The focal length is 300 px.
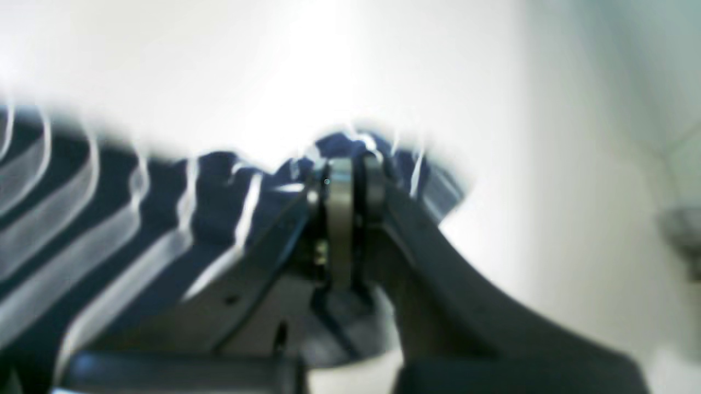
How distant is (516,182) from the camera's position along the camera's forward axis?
26.4 centimetres

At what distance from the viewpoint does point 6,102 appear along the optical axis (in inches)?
7.54

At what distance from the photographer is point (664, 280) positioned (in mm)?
250

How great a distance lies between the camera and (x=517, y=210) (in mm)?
249

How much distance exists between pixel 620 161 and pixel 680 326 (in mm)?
164

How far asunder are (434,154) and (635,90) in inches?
13.89

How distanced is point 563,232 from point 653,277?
0.287 feet

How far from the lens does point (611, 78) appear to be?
393mm

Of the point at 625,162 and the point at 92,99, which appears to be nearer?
the point at 92,99

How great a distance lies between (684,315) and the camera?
0.238 metres

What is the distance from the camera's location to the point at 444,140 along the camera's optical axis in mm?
267

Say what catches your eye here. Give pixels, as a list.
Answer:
- t-shirt (165, 219)

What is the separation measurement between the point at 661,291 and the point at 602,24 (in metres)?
0.447

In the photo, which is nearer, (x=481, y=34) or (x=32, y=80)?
(x=32, y=80)

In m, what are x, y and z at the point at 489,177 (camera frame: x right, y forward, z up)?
(0.119, 0.260, 0.018)

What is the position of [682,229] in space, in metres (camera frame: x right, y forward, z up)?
(0.321, 0.286, -0.031)

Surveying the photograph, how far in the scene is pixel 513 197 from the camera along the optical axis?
0.835 feet

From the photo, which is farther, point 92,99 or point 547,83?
point 547,83
